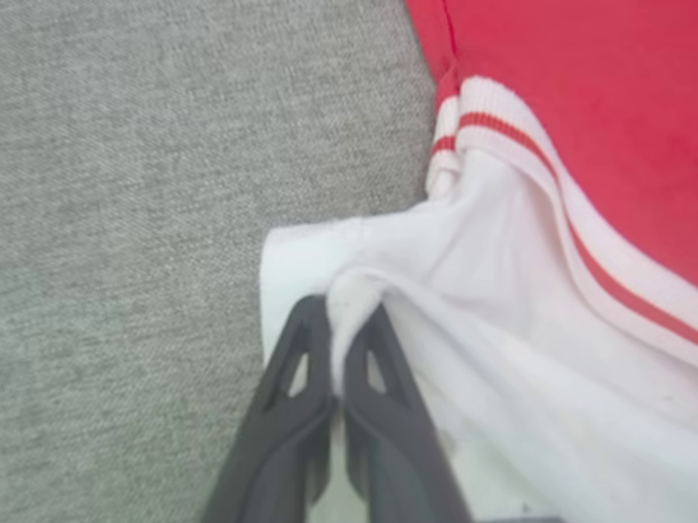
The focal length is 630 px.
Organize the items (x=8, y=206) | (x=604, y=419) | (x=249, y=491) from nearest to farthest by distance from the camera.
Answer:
1. (x=249, y=491)
2. (x=604, y=419)
3. (x=8, y=206)

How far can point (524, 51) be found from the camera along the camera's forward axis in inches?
5.82

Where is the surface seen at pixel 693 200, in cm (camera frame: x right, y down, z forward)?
(7.9, -1.4, 13.9)

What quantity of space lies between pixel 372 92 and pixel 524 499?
0.09m

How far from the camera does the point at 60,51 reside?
142 mm

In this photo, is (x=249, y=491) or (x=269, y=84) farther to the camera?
(x=269, y=84)

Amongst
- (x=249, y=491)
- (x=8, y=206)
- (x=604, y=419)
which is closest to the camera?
(x=249, y=491)

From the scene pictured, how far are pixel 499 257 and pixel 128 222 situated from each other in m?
0.08

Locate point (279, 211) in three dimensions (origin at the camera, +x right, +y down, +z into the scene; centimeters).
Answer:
(-1.5, -1.1, 13.4)

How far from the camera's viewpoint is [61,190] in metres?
0.13

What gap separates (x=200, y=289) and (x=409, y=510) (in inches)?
3.01

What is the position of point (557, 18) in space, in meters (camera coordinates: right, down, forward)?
(0.051, -0.060, 0.152)

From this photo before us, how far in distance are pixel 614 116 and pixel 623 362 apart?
5.9cm

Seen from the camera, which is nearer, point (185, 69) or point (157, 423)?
point (157, 423)

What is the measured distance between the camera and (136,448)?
0.12 metres

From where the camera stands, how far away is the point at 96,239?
130 mm

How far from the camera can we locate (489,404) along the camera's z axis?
0.11 meters

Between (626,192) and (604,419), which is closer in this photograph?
(604,419)

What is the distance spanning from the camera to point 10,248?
12.8cm

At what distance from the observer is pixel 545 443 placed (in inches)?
4.24

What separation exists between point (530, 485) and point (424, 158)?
0.236 feet

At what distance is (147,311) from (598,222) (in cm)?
9.5

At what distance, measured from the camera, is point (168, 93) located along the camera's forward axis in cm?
14.0
